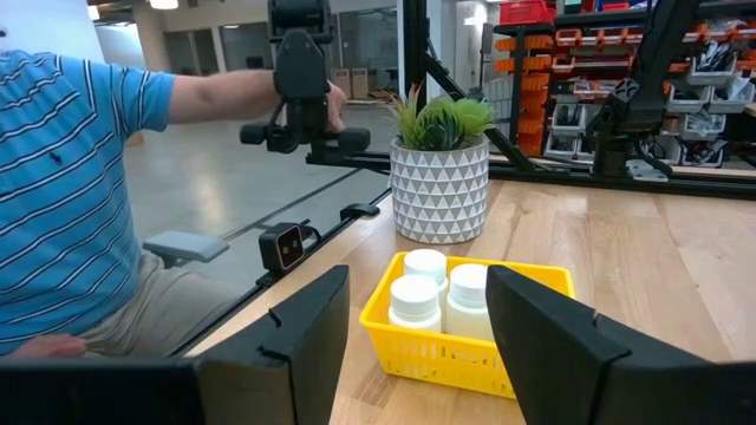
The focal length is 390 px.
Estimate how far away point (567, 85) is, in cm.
246.4
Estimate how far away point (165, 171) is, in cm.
353.8
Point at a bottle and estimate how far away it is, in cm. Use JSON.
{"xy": [414, 311], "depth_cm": 27.8}
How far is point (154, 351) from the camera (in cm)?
54.5
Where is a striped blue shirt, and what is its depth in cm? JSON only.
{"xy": [77, 104], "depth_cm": 48.0}
